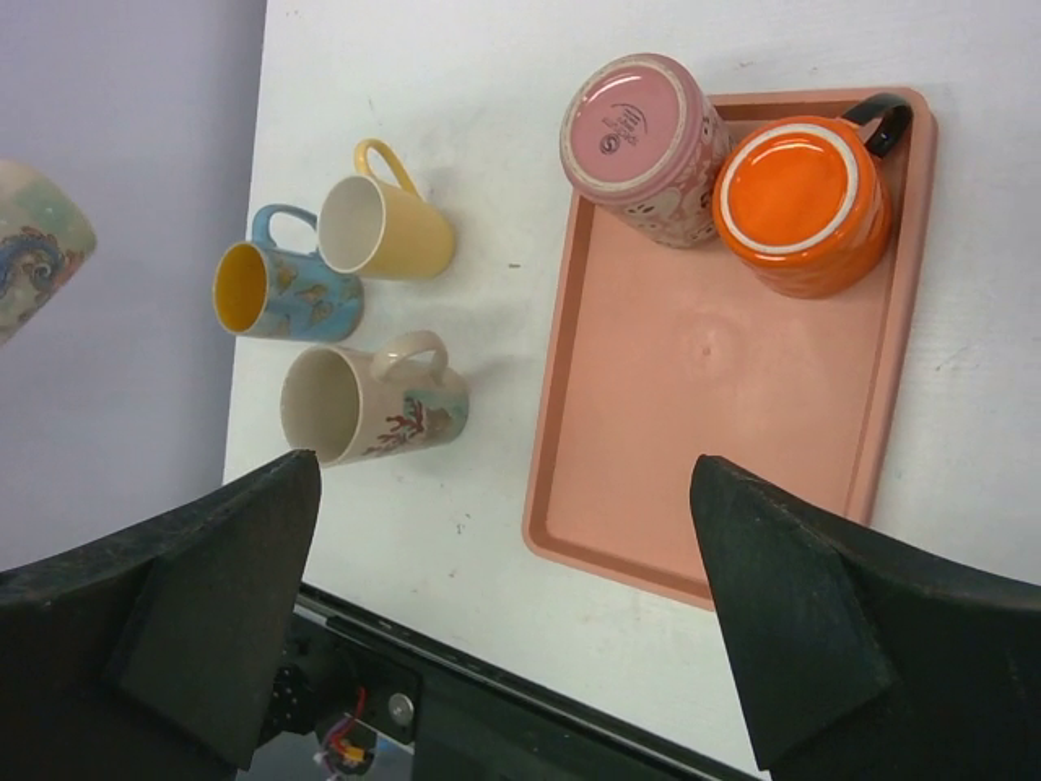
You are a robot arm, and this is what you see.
> If this photo were printed on thin paper and viewed through the back against a light, would the orange mug at pixel (801, 199) appear to the right or left of the pink mug at pixel (644, 142)?
left
> Suppose the pink mug at pixel (644, 142) is dragged straight away from the black handle. Which way does it move in the camera's view, left or right?
left
> Which border of the image, left or right, is nearer to the black handle?
right
